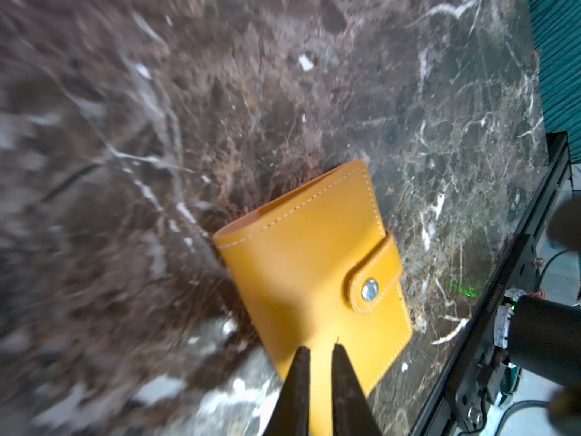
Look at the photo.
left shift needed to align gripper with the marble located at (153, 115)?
Yes
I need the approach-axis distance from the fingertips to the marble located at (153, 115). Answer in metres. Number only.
0.030
